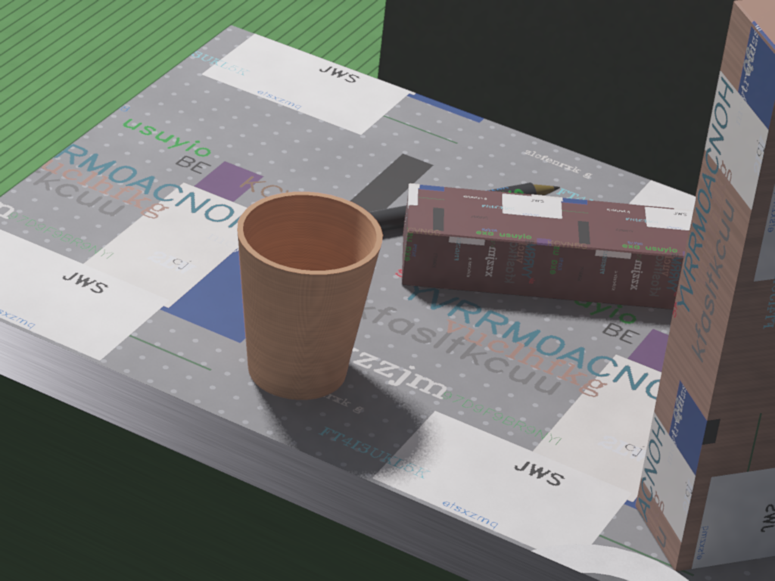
### Which is more close to camera, pixel column 493, row 281 or pixel column 278, row 456?
pixel column 278, row 456

### Which is more close to camera, pixel column 725, row 264 or the box at column 543, row 246?
pixel column 725, row 264

### Which is more close to camera, pixel column 689, row 564 or pixel column 10, row 210?
pixel column 689, row 564

